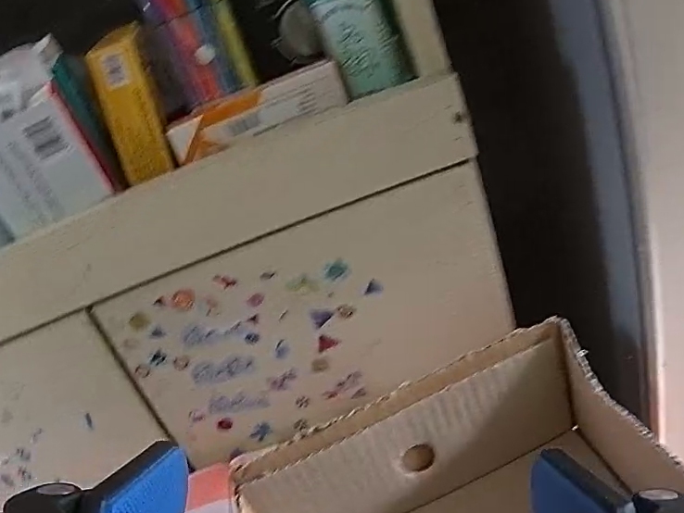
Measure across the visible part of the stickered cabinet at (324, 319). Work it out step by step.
True size ≈ 26.2 cm
Opposite edges: (142, 392), (494, 251)
Apparent size = √((494 - 142)² + (392 - 251)²) = 379 px
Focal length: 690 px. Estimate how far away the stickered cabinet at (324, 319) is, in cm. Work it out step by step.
Distance = focal length × true size / apparent size = 690 × 26.2 / 379 = 47.7 cm
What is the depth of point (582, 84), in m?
0.410
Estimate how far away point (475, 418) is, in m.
0.366
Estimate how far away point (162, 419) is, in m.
0.481
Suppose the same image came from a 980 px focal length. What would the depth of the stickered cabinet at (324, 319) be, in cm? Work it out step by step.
Distance = focal length × true size / apparent size = 980 × 26.2 / 379 = 67.7 cm
